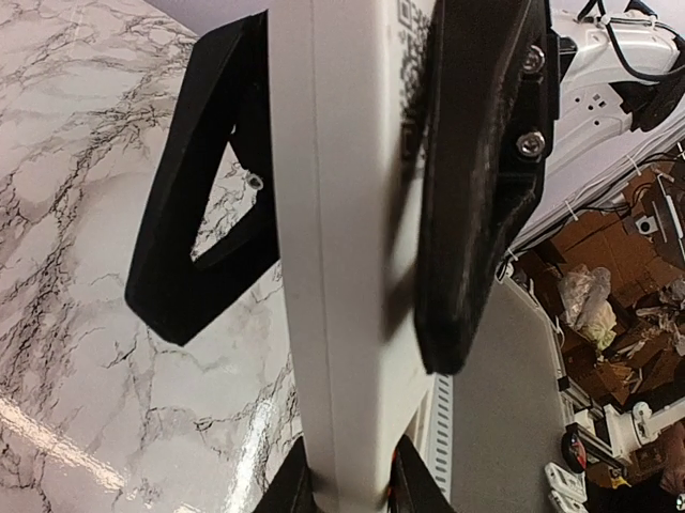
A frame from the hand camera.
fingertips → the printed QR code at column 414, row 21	10.1cm
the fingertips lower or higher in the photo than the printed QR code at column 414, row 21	lower
